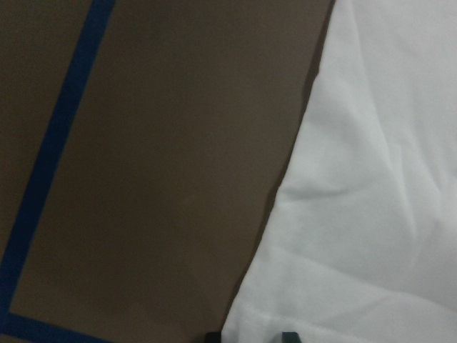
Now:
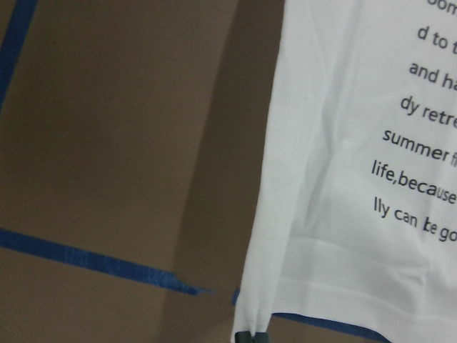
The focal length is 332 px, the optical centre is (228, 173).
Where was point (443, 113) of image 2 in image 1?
out of view
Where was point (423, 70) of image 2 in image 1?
out of view
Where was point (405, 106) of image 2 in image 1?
out of view
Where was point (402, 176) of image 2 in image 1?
out of view
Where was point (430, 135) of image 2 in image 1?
out of view
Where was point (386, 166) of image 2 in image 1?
out of view
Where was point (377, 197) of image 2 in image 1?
out of view
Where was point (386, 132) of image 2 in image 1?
out of view
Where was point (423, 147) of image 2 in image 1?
out of view
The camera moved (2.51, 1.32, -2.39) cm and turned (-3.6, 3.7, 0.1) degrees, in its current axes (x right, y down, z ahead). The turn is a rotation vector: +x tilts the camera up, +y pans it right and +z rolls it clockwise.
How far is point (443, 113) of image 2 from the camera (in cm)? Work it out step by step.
In image 1: out of view, so can't triangulate
Estimated depth ≈ 19.9 cm
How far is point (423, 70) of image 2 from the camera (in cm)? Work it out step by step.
In image 1: out of view, so can't triangulate
Estimated depth ≈ 19.7 cm
